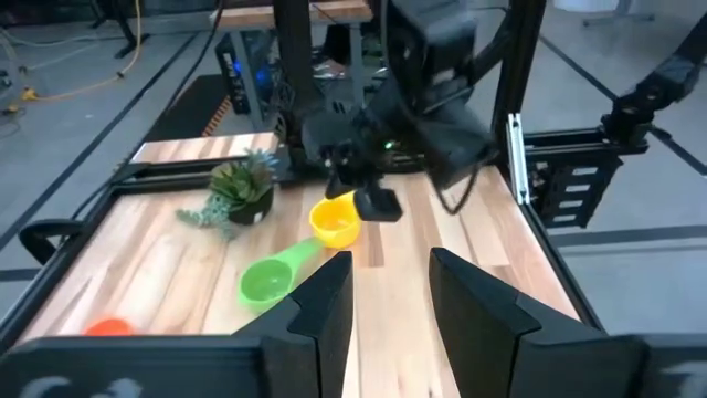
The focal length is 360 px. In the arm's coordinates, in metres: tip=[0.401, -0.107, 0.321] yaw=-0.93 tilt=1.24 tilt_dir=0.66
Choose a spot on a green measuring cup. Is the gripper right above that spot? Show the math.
Green measuring cup: at (266, 285)
Going straight down, the gripper lands: below the image
Gap right in the image: about -0.149 m
Gap up in the image: about 0.235 m
Image right, in the arm's axes = (cos(yaw), sin(yaw)) = (cos(-0.93), sin(-0.93)) = (0.598, -0.802)
Image up, in the arm's axes = (-sin(yaw), cos(yaw)) = (0.802, 0.598)
Move = gap right * image right + gap up * image up = -0.149 * (0.598, -0.802) + 0.235 * (0.802, 0.598) = (0.099, 0.260) m
Target = tip + move = (0.401, -0.107) + (0.099, 0.260) = (0.500, 0.153) m
Length of the move = sqrt(0.099^2 + 0.260^2) = 0.278 m
Lined up (within 0.02 m)? 0.278 >= 0.02, so no
